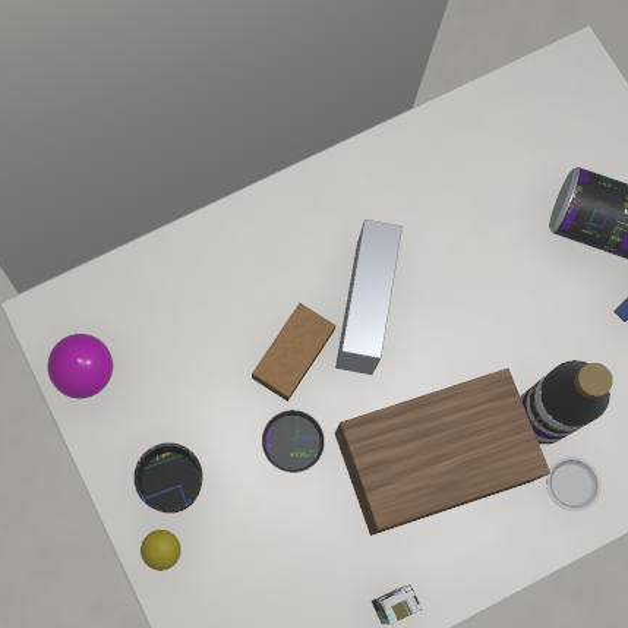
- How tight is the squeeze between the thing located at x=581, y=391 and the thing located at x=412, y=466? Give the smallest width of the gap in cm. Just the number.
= 0.5
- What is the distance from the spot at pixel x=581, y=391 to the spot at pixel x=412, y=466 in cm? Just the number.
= 18.1
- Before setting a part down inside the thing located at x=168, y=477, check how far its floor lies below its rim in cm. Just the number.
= 3.3
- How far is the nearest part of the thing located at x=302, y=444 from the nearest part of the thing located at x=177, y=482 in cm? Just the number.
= 6.7
